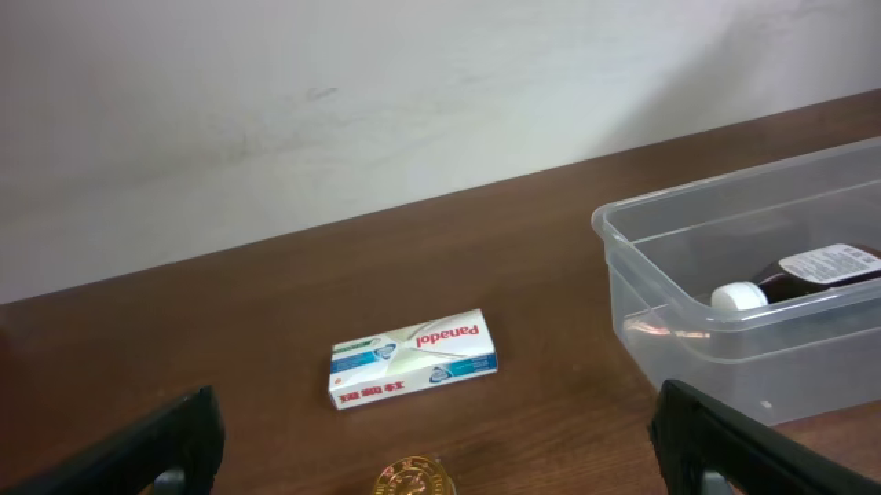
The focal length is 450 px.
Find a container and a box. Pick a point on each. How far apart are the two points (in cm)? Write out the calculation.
Container: pixel (781, 358), depth: about 21.9 cm
Box: pixel (430, 355), depth: about 32.6 cm
Gap across the image: about 17.9 cm
Depth gap = 32.6 - 21.9 = 10.7 cm
Total distance = sqrt(gap across the image^2 + depth gap^2) = sqrt(17.9^2 + 10.7^2) = 20.9 cm
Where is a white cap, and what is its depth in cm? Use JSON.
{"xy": [738, 296], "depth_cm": 28.5}
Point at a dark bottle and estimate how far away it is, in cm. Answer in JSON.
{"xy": [836, 266], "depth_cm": 30.1}
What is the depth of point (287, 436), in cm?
32.1
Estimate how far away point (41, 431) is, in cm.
38.2
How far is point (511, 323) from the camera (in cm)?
37.4
